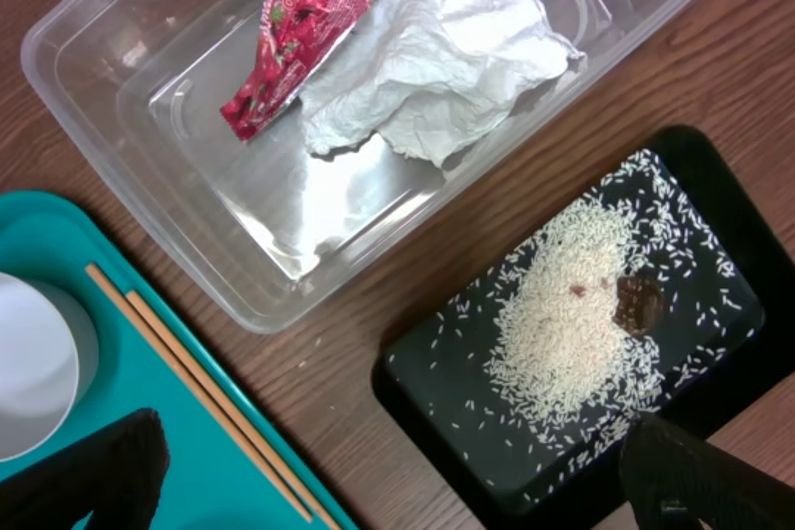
The 3D distance between the black tray near (x=750, y=234) and the brown scrap near (x=638, y=301) comes to 8.6 cm.
The physical length of the brown scrap comes to roughly 4.6 cm.
Of the red wrapper and the brown scrap, the one farther from the camera is the brown scrap.
